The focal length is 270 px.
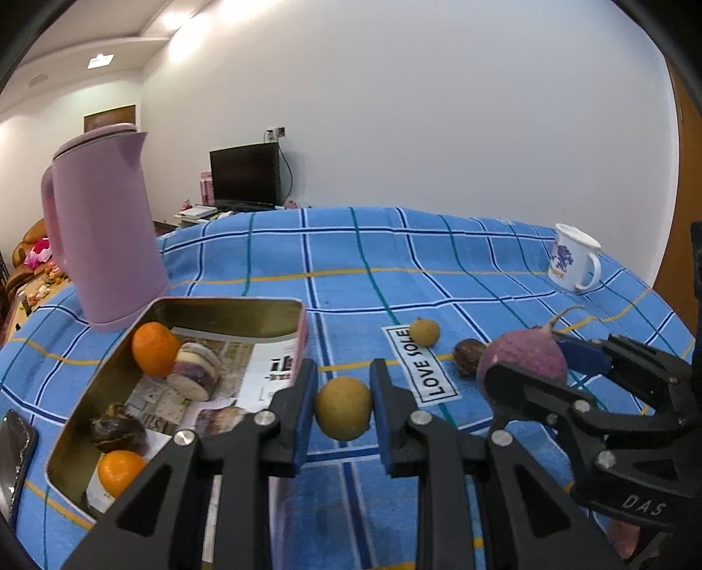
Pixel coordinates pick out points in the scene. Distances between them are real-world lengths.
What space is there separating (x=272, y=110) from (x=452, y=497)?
2096mm

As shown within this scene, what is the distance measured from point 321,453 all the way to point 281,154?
1.918 meters

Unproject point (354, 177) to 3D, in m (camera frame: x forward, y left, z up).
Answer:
(1.492, -0.064, 0.735)

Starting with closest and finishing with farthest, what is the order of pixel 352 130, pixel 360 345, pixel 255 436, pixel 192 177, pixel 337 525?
pixel 255 436 → pixel 337 525 → pixel 360 345 → pixel 352 130 → pixel 192 177

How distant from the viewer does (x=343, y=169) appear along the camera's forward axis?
149.9cm

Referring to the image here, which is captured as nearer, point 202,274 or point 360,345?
point 360,345

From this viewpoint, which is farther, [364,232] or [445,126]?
[445,126]

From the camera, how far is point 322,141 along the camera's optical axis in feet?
4.826

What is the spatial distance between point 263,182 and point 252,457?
1911 millimetres

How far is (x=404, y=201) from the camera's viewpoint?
1.413 meters

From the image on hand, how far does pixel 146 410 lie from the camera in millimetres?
155

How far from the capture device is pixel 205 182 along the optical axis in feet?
6.624

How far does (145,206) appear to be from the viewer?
0.806ft

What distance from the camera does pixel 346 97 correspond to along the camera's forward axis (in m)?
1.257

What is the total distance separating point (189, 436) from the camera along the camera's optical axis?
64mm

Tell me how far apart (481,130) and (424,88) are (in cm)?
37.4

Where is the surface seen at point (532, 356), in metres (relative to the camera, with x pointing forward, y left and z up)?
(0.099, -0.087, -0.026)

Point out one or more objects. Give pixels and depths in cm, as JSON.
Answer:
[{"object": "blue cloth", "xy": [351, 262], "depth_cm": 36.0}, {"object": "white label", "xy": [422, 365], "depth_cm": 21.8}]
